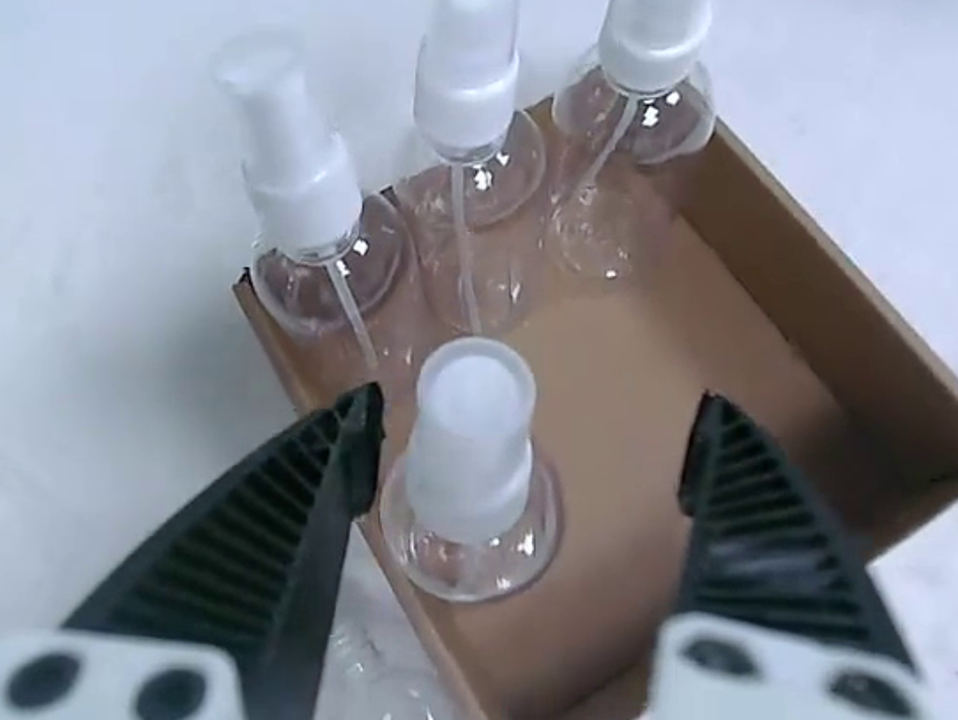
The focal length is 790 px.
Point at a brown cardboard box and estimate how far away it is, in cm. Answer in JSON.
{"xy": [757, 314], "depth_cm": 28.4}
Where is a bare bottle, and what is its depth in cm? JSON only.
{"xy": [635, 114], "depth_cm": 21.0}
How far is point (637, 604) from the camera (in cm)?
25.2
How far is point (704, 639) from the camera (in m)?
0.076
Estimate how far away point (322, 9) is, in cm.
34.2
